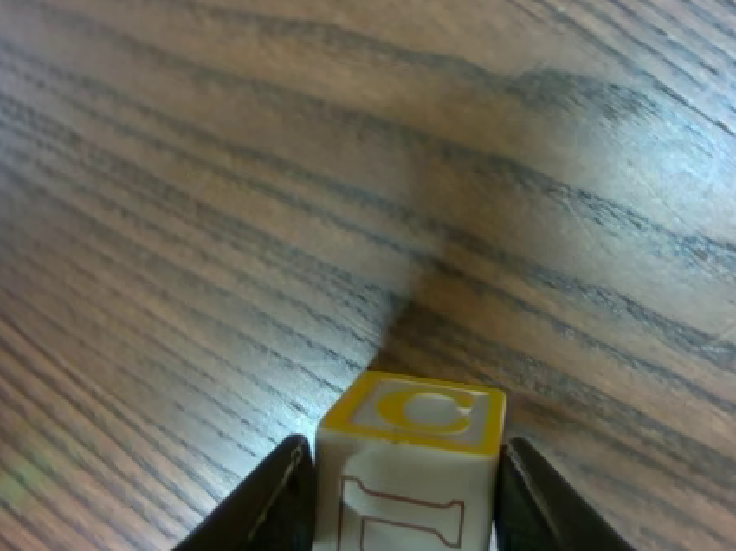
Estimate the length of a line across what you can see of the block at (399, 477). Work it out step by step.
Physical size ~ 2.8 cm
Edges: (318, 468), (492, 489)
Size in pixels = sqrt((492 - 318)**2 + (489 - 468)**2) = 175 px
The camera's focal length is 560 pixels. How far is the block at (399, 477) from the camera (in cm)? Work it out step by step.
Distance from the camera = focal length * physical size / size in pixels = 560 * 2.8 / 175 = 9.0 cm
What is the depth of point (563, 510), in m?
0.07
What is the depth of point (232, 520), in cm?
6.5
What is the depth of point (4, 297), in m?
0.14
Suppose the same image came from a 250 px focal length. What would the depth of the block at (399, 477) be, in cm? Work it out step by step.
Distance from the camera = focal length * physical size / size in pixels = 250 * 2.8 / 175 = 4.0 cm
